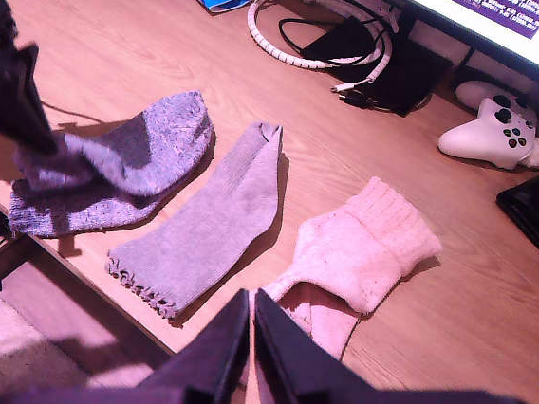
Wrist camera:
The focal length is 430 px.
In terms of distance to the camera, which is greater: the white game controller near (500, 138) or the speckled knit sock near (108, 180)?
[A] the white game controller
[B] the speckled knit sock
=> [A] the white game controller
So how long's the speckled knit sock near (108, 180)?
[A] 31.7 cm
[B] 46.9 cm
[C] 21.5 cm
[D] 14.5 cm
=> [C] 21.5 cm
